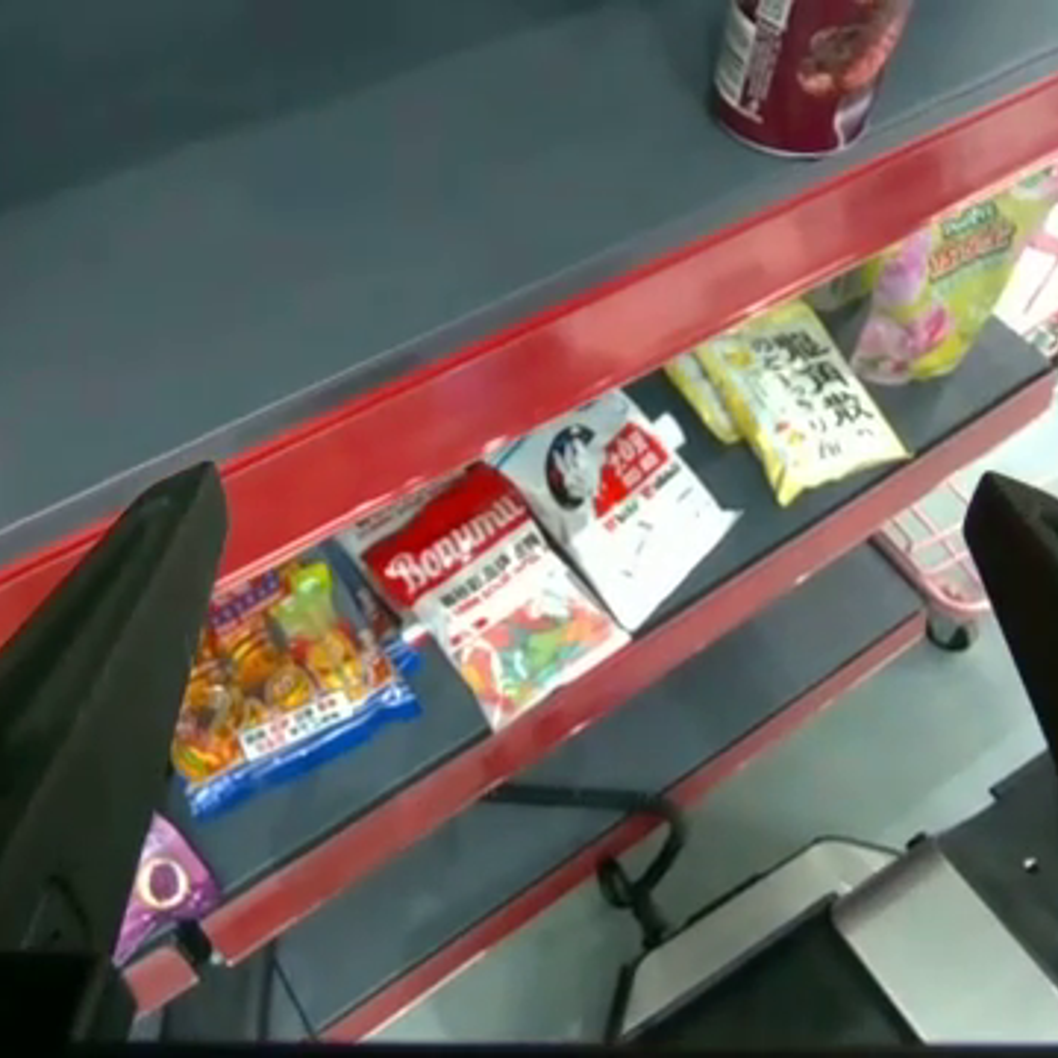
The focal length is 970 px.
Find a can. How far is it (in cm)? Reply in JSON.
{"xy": [803, 57], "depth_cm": 35.6}
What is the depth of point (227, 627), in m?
0.68
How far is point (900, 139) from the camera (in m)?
0.40
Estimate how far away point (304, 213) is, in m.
0.36
